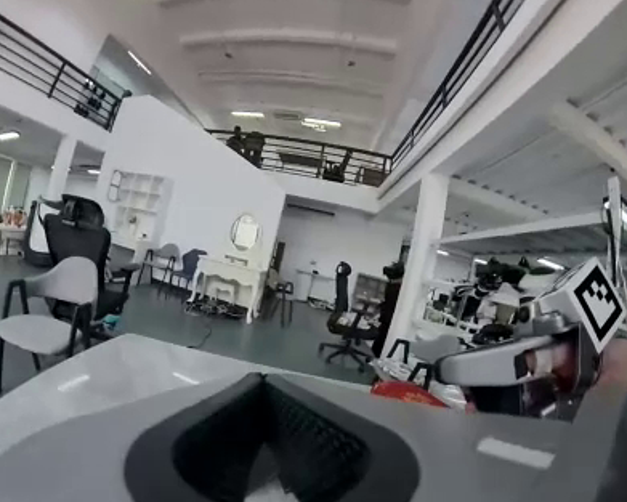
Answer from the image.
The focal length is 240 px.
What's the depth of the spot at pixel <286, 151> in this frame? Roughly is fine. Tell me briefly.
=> Somewhere near 5.7 m.
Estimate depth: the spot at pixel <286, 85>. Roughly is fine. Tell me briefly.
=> It's 6.6 m away.
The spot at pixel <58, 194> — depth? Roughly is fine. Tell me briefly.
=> About 2.9 m.
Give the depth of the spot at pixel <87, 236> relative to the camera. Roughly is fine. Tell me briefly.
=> Close to 1.0 m.
